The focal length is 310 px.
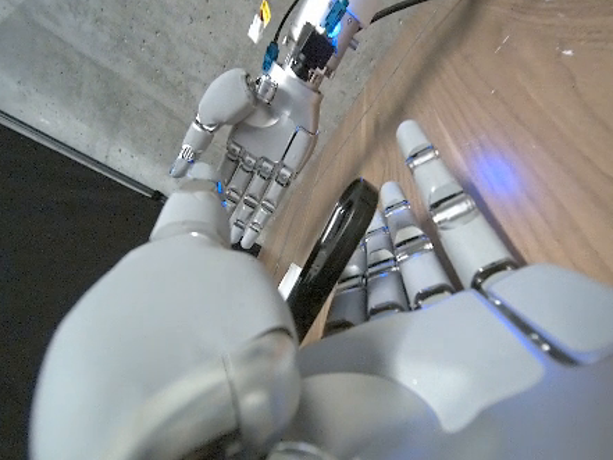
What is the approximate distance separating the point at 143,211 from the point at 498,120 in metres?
0.909

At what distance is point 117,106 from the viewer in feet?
2.931

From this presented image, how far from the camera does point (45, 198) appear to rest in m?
0.774

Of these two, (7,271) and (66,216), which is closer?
(7,271)

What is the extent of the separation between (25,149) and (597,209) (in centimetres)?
109.4

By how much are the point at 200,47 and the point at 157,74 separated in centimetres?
13.6

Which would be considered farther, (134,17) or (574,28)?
(134,17)

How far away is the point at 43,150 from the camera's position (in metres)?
0.868

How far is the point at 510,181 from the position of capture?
5.51 inches

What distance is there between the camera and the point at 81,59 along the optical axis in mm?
843

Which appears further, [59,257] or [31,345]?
[59,257]

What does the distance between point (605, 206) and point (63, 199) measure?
0.971 meters

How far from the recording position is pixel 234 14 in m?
0.742

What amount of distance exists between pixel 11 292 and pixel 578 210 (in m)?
0.806

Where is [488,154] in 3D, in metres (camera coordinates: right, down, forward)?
(0.102, -0.039, 0.165)

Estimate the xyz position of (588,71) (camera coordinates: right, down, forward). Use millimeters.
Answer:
(129, -66, 130)

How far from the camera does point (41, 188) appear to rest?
78.7 centimetres

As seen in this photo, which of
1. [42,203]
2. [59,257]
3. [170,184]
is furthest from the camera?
[170,184]

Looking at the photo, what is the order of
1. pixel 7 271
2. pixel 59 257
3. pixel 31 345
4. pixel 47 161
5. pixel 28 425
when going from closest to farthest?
pixel 28 425, pixel 31 345, pixel 7 271, pixel 59 257, pixel 47 161

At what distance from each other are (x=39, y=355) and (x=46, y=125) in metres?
0.657

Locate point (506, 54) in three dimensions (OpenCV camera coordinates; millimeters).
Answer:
(137, -110, 202)

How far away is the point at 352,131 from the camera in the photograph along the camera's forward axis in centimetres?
53.2

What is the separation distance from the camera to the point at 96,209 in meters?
0.824
